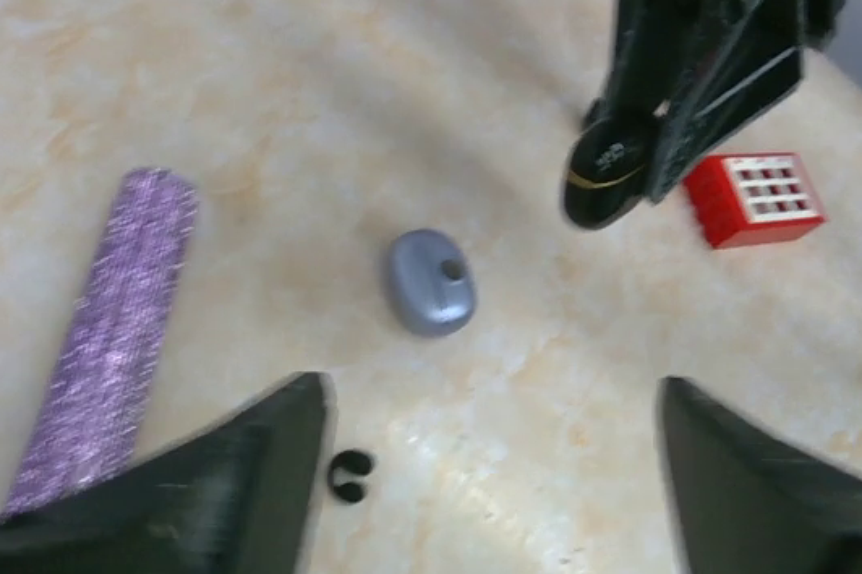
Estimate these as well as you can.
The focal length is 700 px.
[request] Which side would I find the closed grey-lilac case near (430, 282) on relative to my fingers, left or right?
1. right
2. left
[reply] 2. left
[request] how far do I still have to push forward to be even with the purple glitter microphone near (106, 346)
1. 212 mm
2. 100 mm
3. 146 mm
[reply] 2. 100 mm
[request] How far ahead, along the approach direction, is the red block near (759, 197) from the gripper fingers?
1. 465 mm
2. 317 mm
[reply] 2. 317 mm
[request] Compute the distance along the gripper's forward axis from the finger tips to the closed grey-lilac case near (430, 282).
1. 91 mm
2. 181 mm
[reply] 2. 181 mm
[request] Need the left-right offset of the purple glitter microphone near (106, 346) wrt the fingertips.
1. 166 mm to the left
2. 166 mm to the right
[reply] 1. 166 mm to the left
